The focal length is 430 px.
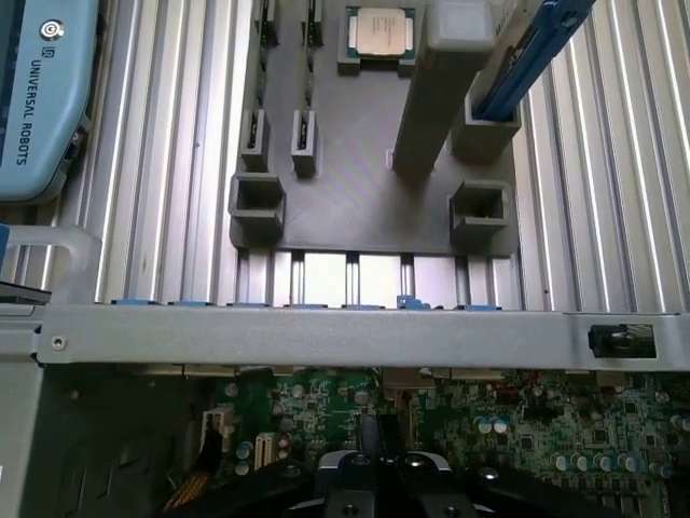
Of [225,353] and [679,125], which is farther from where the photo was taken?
[679,125]

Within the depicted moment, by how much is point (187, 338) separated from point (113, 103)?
0.29 m

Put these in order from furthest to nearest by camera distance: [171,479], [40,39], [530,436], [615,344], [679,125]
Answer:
[679,125] → [40,39] → [530,436] → [171,479] → [615,344]

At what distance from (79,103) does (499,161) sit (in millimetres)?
309

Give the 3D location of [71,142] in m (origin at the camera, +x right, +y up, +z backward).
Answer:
(-0.197, 0.088, -0.304)

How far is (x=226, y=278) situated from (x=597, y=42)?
362 mm

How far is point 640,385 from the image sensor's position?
0.875 feet

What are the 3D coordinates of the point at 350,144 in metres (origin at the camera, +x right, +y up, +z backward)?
(0.005, 0.091, -0.323)

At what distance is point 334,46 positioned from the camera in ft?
1.11

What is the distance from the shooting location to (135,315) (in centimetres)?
12.5

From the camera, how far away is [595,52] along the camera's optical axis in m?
0.35

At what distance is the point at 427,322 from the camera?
0.408 ft

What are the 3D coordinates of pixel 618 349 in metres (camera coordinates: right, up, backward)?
(0.080, -0.025, -0.123)

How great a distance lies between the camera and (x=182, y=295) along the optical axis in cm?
30.2

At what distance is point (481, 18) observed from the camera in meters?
0.18

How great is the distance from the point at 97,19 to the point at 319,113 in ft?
0.63

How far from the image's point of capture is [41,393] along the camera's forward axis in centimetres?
12.5

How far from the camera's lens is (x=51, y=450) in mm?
130

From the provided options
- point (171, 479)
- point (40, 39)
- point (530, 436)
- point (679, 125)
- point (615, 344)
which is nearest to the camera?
point (615, 344)

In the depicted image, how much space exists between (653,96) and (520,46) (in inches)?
7.58

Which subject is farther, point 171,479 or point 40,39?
point 40,39

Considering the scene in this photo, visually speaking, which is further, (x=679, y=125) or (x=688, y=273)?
(x=679, y=125)
